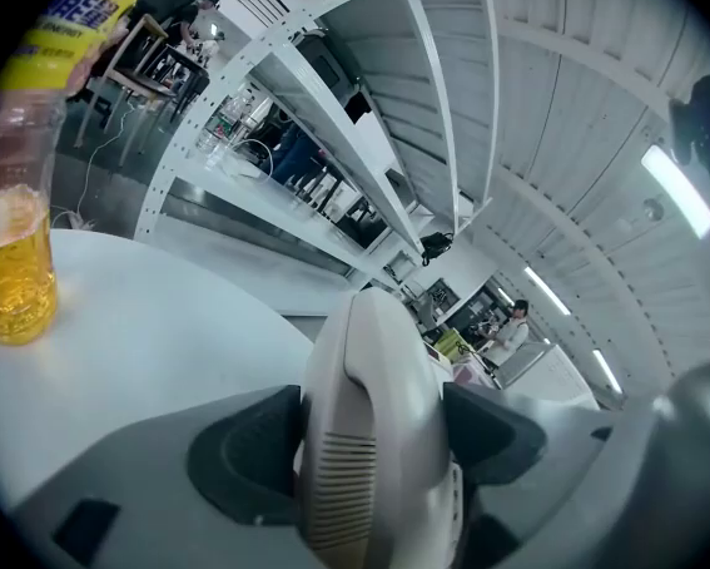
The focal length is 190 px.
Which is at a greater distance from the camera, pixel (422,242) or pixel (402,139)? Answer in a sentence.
In terms of distance to the camera, between pixel (422,242) and pixel (402,139) the larger belongs to pixel (422,242).
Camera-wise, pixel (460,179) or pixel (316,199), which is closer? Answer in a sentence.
Looking at pixel (460,179) and pixel (316,199), what sits nearer the lens is pixel (460,179).
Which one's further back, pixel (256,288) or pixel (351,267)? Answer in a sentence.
Seen from the camera, of pixel (256,288) and pixel (351,267) the further one is pixel (351,267).
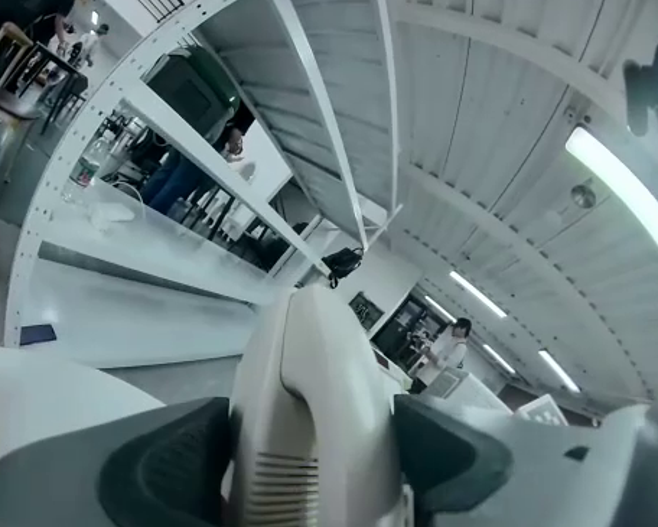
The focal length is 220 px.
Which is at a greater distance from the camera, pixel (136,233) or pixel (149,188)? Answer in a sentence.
In terms of distance to the camera, between pixel (136,233) and pixel (149,188) the larger belongs to pixel (149,188).
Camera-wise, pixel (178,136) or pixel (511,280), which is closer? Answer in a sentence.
Looking at pixel (178,136) and pixel (511,280), what sits nearer the lens is pixel (178,136).
